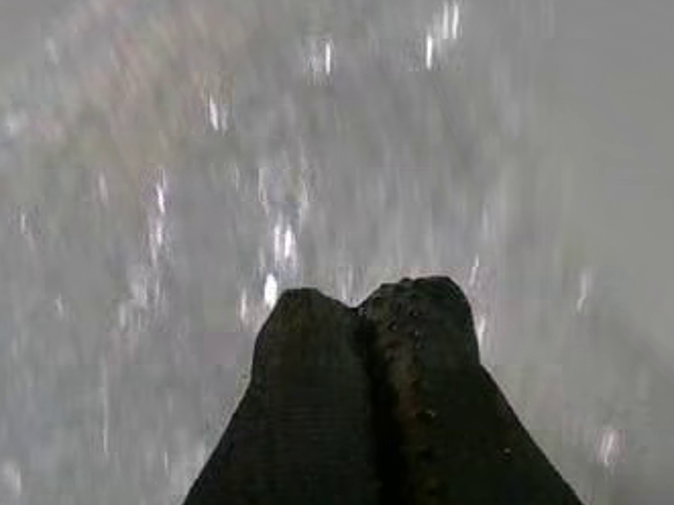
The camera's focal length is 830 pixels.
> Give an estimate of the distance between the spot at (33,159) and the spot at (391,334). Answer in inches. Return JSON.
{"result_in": 4.6}
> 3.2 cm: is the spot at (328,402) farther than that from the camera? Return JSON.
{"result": true}
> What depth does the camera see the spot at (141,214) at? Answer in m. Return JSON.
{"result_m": 0.156}
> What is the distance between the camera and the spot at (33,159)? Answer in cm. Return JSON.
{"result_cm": 17.2}
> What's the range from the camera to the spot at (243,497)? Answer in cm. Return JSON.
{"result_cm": 6.2}
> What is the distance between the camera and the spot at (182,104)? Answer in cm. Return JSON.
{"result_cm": 17.0}
